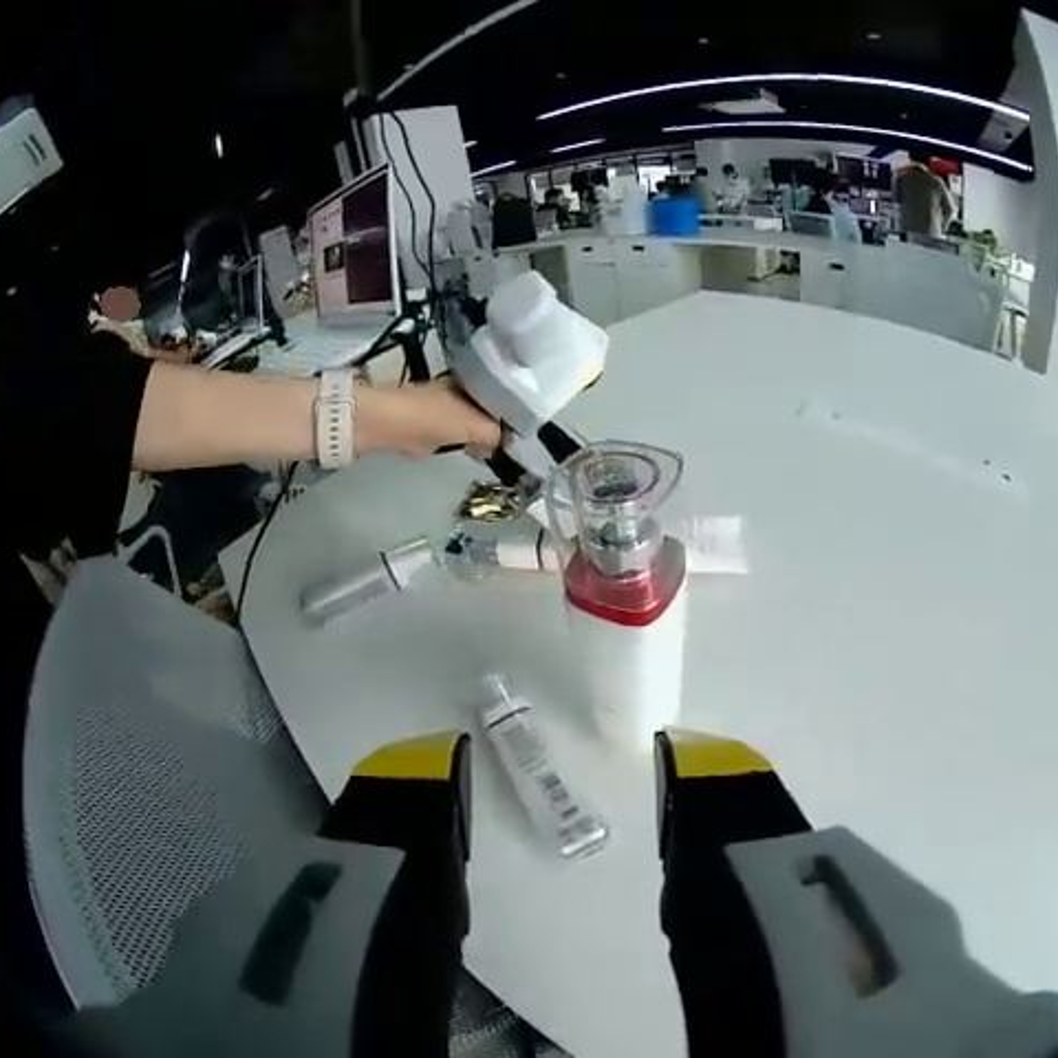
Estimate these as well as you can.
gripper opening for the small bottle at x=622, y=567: 4 cm
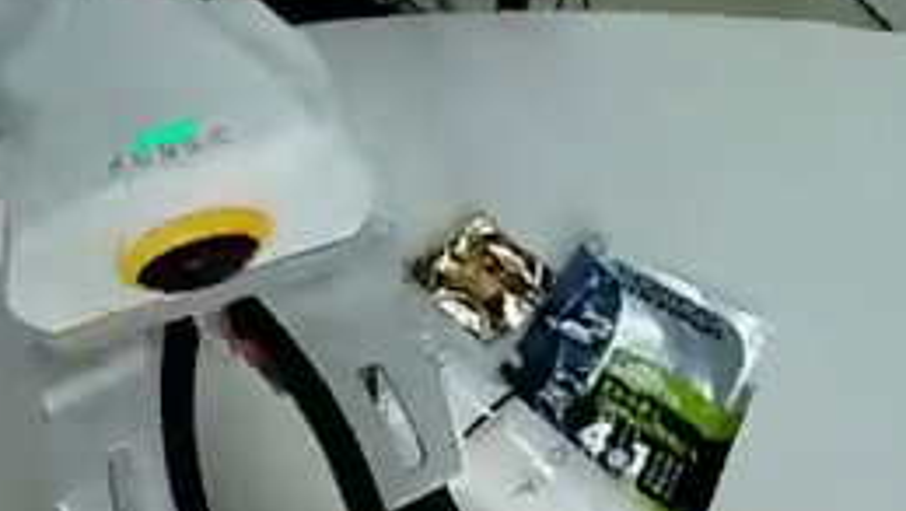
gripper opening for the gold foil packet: 6 cm
